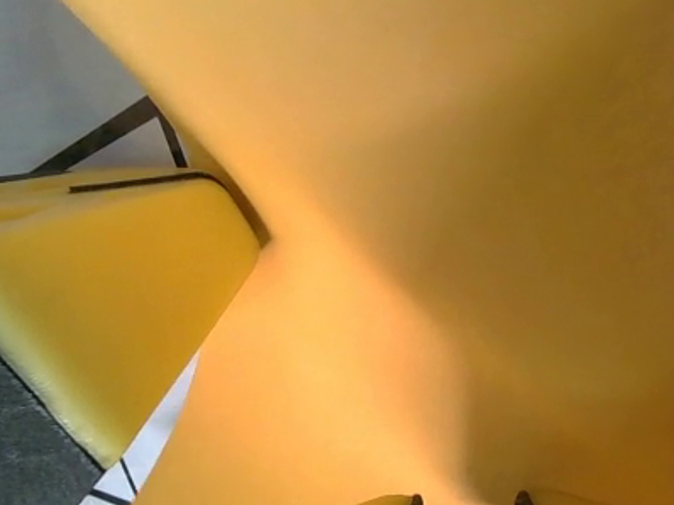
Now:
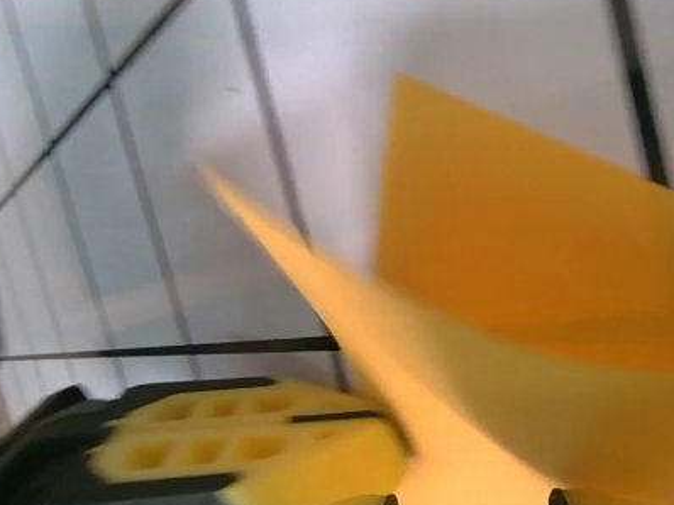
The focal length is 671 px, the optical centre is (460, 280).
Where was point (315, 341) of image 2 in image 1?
[138, 110]
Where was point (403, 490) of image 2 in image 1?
[276, 301]
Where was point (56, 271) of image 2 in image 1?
out of view
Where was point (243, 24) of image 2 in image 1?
out of view
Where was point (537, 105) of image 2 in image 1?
out of view
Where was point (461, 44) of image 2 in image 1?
out of view
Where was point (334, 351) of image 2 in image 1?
[163, 115]
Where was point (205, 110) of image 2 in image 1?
out of view
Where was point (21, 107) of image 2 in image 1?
out of view
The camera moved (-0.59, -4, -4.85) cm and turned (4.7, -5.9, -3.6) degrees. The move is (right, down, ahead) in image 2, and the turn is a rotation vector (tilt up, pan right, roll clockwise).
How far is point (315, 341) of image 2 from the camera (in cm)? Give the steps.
Same point in image 1: (138, 110)
Lens distortion: small
Corrected for the turn = (138, 110) rotated by (-4.7, 5.9, 3.6) degrees = (233, 157)
Shift in y = 157 - 341 = -184 px
Pixels from centre = 157 - 280 = -123 px
Depth = (focal length * move down - pixels from centre * move ahead) / shift = (671 * (-4) - (-123) * (-4.85)) / (-184) = (-2684 - 596.55) / (-184) = -3280.55 / (-184) = 17.8 cm
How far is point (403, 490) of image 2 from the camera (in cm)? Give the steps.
Same point in image 1: (276, 301)
Lens distortion: small
Corrected for the turn = (276, 301) rotated by (-4.7, 5.9, 3.6) degrees = (345, 346)
Shift in y = 346 - 490 = -144 px
Pixels from centre = 346 - 280 = 66 px
Depth = (focal length * move down - pixels from centre * move ahead) / shift = (671 * (-4) - 66 * (-4.85)) / (-144) = (-2684 - (-320.1)) / (-144) = -2363.9 / (-144) = 16.4 cm
